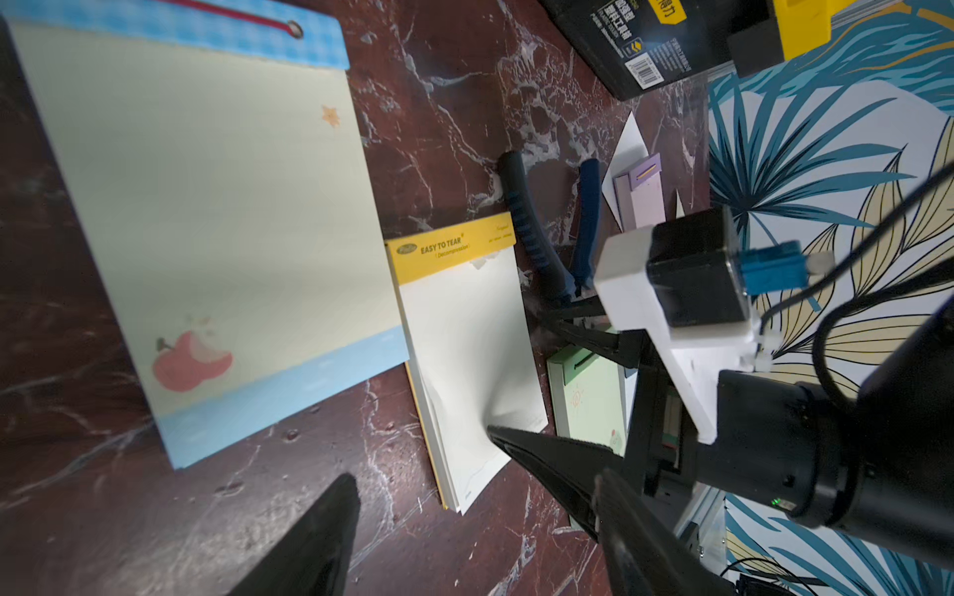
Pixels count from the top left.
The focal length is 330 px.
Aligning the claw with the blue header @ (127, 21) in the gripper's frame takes 4.0 in to the left and 4.4 in up.
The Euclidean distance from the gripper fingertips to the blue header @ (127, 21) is 6.4 in.
